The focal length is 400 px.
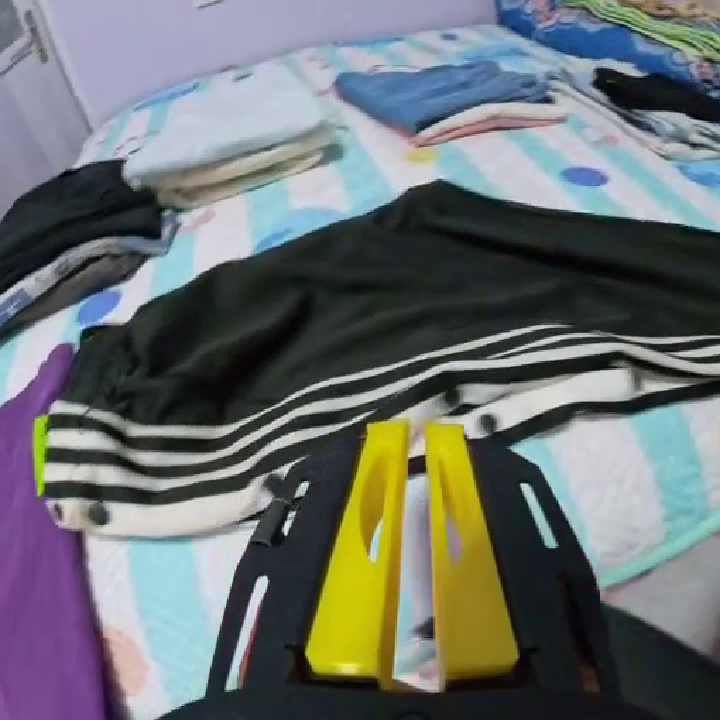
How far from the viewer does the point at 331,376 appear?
0.356m

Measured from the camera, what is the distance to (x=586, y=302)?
1.274 feet

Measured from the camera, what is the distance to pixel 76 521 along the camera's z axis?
26.9 cm

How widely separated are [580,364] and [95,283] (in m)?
0.652

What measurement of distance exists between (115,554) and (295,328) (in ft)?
0.904

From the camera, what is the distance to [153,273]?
0.557 metres

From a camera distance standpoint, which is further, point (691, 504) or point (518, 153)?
point (518, 153)

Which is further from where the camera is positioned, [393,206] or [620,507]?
[393,206]

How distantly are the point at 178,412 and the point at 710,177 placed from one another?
0.975 metres

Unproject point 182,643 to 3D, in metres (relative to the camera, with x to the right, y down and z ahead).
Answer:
(-0.154, 0.219, 0.254)

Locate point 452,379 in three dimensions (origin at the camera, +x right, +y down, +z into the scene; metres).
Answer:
(0.070, 0.014, 0.298)

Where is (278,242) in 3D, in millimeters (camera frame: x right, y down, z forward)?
(-115, -165, 548)

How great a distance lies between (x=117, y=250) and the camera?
1.777 feet

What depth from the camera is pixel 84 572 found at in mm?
288

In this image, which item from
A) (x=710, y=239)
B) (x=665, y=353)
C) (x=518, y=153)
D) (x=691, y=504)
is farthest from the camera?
(x=518, y=153)

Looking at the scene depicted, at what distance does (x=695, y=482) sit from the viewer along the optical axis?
10.67 inches

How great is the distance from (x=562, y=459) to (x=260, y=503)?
0.809 feet

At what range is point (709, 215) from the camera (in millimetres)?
483

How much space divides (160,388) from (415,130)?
0.602 metres

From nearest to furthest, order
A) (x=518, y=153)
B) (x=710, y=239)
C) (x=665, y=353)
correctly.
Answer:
(x=665, y=353)
(x=710, y=239)
(x=518, y=153)

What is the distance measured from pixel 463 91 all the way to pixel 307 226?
448 mm

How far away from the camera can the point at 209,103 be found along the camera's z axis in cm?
71.8

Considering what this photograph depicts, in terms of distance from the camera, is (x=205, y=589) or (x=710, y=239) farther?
(x=710, y=239)
